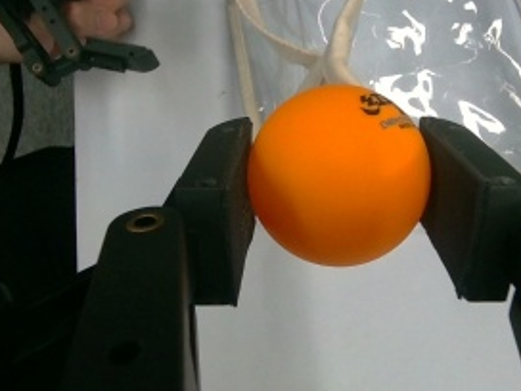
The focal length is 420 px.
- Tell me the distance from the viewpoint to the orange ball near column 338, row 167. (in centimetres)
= 8.9
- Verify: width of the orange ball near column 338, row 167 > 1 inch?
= yes
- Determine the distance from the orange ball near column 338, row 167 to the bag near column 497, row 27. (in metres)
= 0.314
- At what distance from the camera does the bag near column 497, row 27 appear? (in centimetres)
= 34.0
